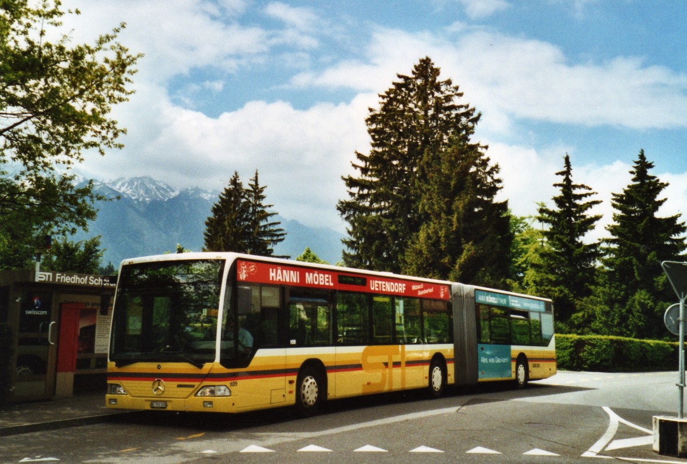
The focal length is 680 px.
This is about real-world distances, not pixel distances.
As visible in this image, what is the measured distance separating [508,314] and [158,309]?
1280 cm

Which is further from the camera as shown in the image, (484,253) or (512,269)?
(512,269)

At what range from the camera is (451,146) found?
45.4 m

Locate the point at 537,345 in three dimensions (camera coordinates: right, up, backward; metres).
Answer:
(6.54, -3.83, -22.98)

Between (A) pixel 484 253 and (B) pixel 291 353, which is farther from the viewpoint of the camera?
(A) pixel 484 253

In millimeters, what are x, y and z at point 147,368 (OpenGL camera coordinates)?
(-3297, -2298, -11516)

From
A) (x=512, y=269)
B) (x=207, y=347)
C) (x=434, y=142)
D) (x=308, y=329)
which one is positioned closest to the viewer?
(x=207, y=347)

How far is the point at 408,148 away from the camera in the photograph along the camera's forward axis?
51594 mm

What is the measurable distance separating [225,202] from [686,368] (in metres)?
44.5

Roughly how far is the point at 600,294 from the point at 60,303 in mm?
44184

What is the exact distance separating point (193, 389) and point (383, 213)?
4079cm

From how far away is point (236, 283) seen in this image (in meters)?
11.6

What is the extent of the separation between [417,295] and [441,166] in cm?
2985

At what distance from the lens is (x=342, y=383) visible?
1404 cm

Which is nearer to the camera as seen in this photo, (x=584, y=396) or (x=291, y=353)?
(x=291, y=353)

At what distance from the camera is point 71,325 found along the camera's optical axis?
1527 centimetres

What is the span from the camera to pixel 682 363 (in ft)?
31.4

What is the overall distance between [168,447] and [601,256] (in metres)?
49.6

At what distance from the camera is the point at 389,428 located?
37.2 ft

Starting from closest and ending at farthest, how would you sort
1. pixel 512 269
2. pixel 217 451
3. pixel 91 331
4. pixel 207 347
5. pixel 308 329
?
pixel 217 451
pixel 207 347
pixel 308 329
pixel 91 331
pixel 512 269

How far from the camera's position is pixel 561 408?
1530 cm

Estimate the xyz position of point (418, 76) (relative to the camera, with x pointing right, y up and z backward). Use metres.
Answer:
(6.00, 12.42, -54.47)

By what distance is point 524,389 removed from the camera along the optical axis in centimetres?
2156
